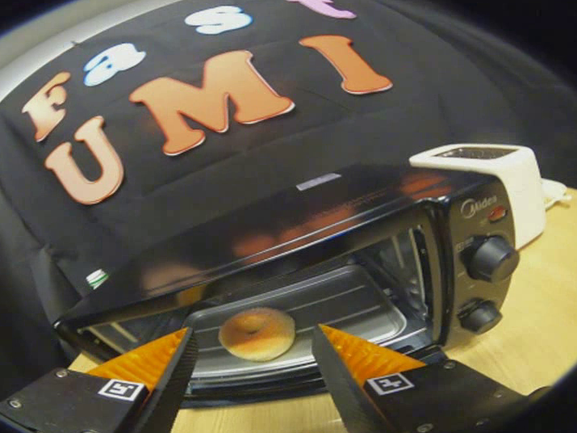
Input: Between the point at x=88, y=191 and the point at x=399, y=403, what's the distance in inches? Round it.
Output: 35
Input: In this picture, how far from the camera is the metal tray located at x=357, y=310 in inches? Round it.
Output: 10
